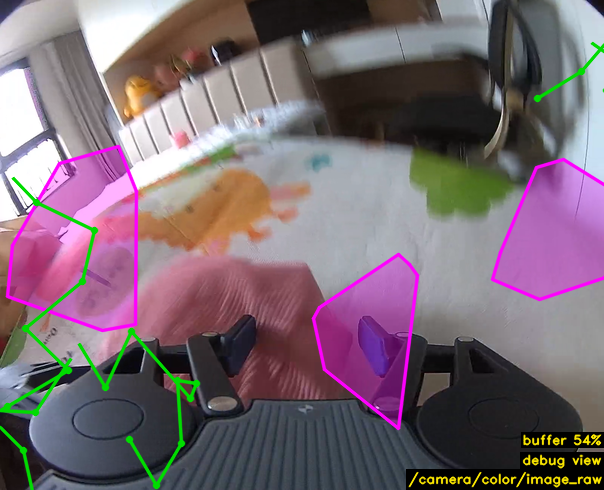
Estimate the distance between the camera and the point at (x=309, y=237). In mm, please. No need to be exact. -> 296 millimetres.
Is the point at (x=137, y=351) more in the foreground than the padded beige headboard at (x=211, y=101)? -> Yes.
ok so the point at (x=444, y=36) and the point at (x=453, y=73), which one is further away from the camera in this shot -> The point at (x=453, y=73).
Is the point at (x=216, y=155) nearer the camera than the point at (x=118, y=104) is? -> Yes.
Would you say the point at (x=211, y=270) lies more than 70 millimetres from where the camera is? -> Yes.
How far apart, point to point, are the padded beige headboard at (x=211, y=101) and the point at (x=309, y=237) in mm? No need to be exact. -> 1408 millimetres.
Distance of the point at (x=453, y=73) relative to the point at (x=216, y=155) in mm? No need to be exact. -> 1429 millimetres.
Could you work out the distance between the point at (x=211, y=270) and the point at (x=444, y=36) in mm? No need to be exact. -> 1393 millimetres.
